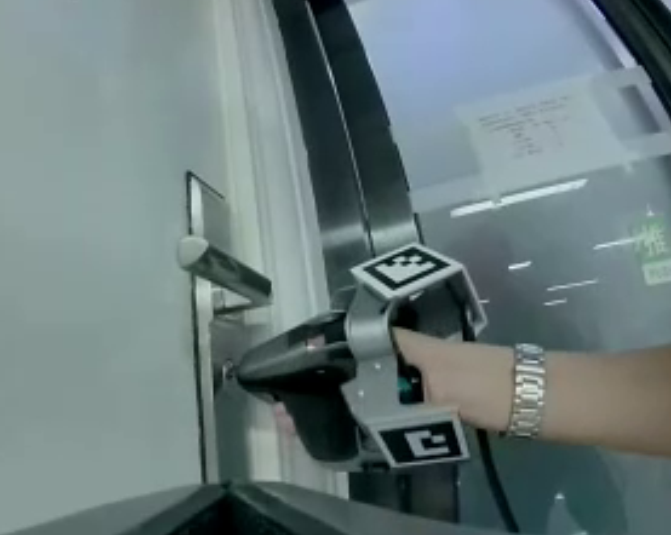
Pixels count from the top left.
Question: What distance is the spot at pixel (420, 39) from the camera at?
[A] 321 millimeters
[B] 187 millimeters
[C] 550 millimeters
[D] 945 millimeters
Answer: D

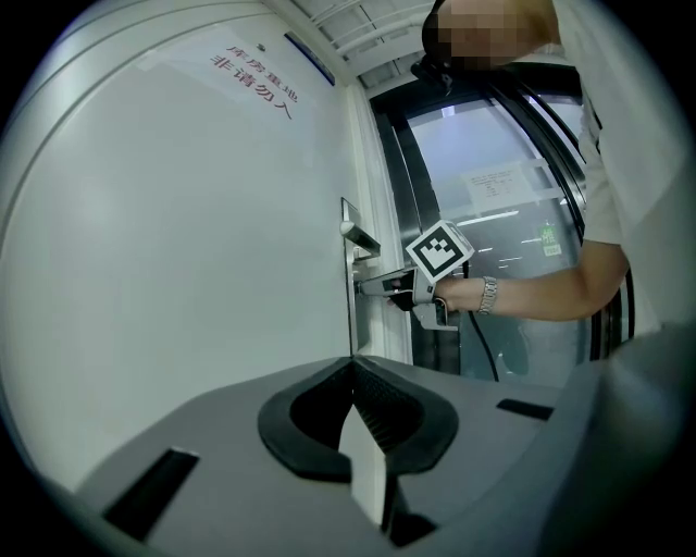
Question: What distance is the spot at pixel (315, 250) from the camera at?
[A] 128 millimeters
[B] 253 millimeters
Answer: B

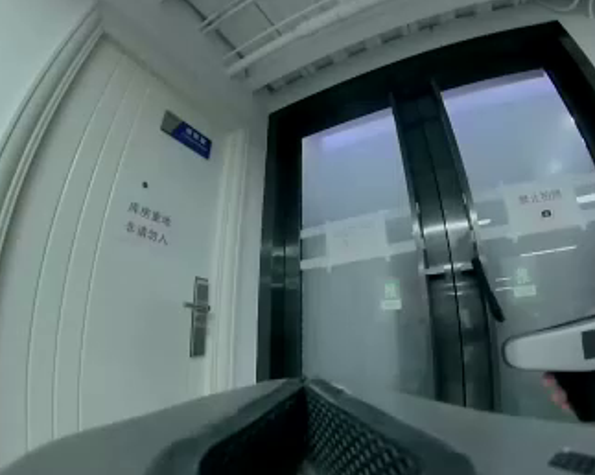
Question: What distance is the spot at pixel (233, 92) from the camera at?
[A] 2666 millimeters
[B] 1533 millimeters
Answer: B

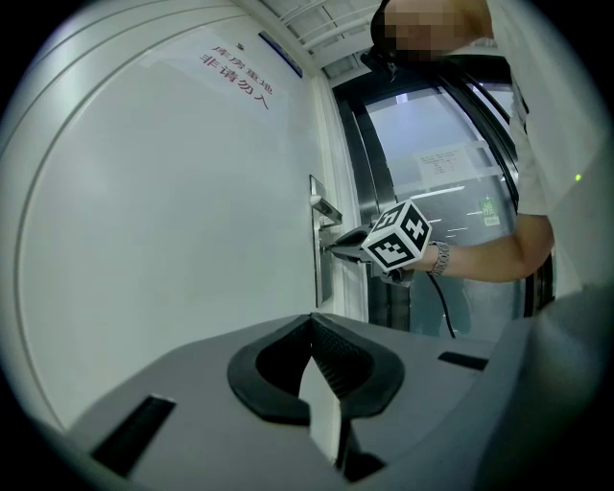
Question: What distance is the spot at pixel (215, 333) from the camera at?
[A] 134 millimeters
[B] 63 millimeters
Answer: A

